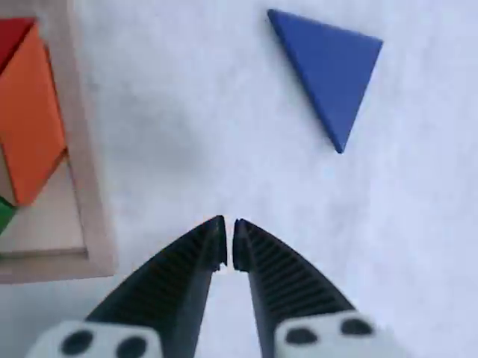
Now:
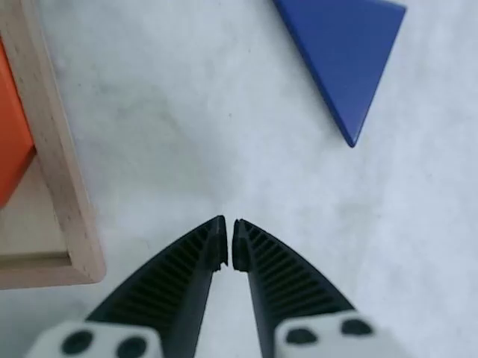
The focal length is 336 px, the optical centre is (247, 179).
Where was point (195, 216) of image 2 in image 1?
[202, 215]
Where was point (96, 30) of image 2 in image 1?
[127, 52]
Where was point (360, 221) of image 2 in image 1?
[349, 221]
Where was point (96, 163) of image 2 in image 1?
[117, 165]
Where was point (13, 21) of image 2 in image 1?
[57, 40]
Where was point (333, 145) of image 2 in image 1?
[325, 152]
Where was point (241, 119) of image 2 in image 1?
[246, 128]
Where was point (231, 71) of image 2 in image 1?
[238, 88]
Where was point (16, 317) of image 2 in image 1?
[28, 313]
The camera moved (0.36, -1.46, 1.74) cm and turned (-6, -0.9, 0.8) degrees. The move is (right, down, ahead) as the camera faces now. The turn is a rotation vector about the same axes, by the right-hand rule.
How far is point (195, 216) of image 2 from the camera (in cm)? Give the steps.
Same point in image 1: (202, 215)
Lens distortion: small
Corrected for the turn = (202, 215) rotated by (6, 0.9, -0.8) degrees = (208, 180)
Parallax in y = 180 - 216 = -36 px
Pixels from centre = 180 - 179 = 1 px
Depth = (focal length * move down - pixels from centre * move ahead) / parallax = (336 * (-1.46) - 1 * 1.74) / (-36) = (-490.56 - 1.74) / (-36) = -492.3 / (-36) = 13.7 cm
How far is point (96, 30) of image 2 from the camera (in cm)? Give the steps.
Same point in image 1: (127, 52)
Lens distortion: small
Corrected for the turn = (127, 52) rotated by (6, 0.9, -0.8) degrees = (125, 13)
Parallax in x = 125 - 96 = 29 px
Pixels from centre = 125 - 247 = -122 px
Depth = (focal length * move right - pixels from centre * move ahead) / parallax = (336 * 0.36 - (-122) * 1.74) / 29 = (120.96 - (-212.28)) / 29 = 333.24 / 29 = 11.5 cm
